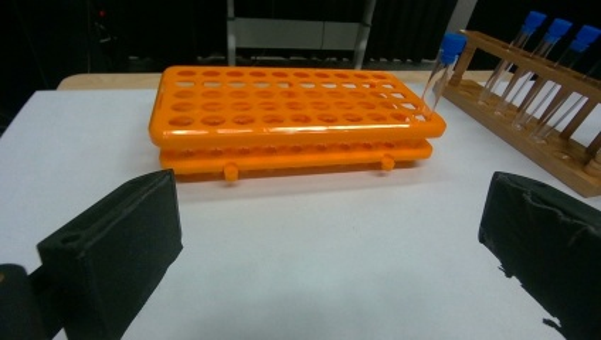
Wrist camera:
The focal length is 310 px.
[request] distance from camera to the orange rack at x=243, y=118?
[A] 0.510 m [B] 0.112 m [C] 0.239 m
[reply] C
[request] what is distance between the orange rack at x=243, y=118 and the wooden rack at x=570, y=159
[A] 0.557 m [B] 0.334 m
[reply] B
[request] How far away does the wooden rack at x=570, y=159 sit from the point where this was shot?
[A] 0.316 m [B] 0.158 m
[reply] A
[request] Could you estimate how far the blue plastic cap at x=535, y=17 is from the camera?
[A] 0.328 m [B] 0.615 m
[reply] A
